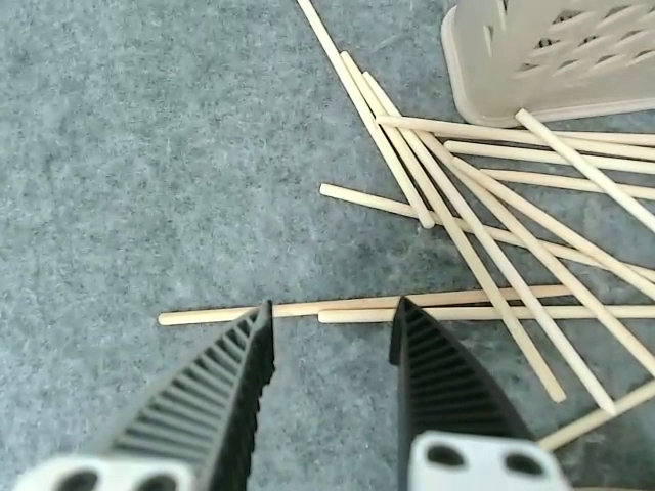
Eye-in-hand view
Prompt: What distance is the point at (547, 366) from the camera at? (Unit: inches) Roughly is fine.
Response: That's 8 in.

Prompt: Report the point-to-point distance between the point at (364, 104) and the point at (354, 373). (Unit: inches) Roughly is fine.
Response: roughly 5 in

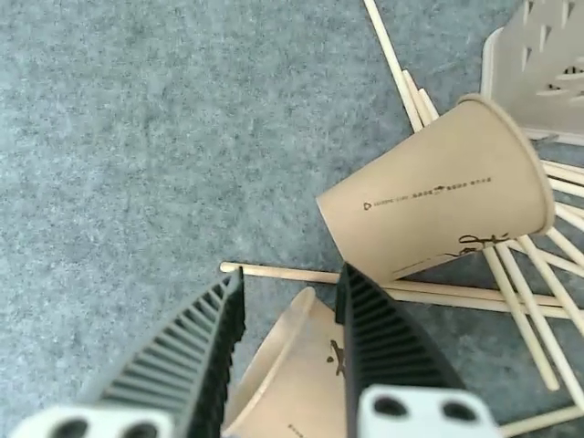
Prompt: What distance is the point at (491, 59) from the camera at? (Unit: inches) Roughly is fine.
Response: That's 9 in.

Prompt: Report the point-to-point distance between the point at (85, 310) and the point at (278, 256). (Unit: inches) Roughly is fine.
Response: roughly 4 in

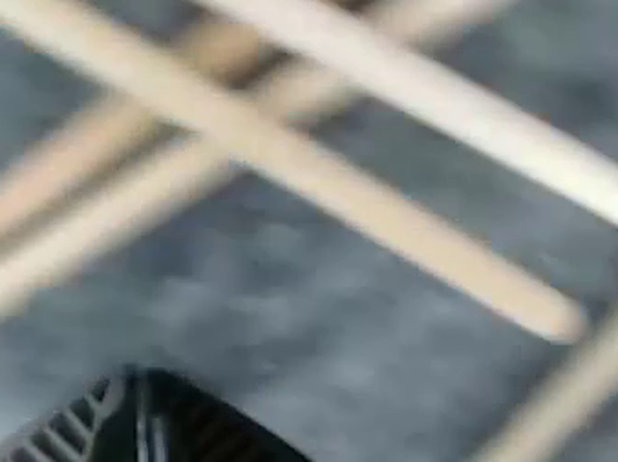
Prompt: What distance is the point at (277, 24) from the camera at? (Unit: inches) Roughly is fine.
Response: That's 4 in.

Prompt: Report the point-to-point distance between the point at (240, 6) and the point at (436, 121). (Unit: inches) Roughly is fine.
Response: roughly 1 in

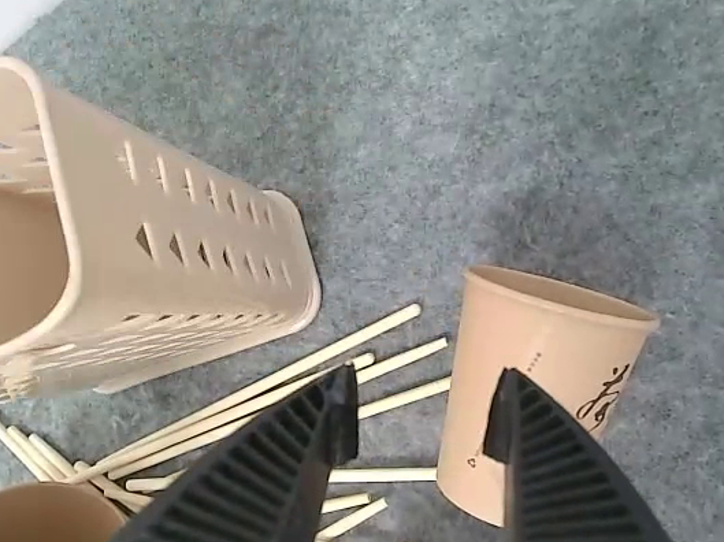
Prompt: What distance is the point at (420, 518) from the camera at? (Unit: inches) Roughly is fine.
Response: That's 11 in.

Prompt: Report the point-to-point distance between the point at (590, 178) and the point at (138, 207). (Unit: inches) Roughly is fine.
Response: roughly 7 in

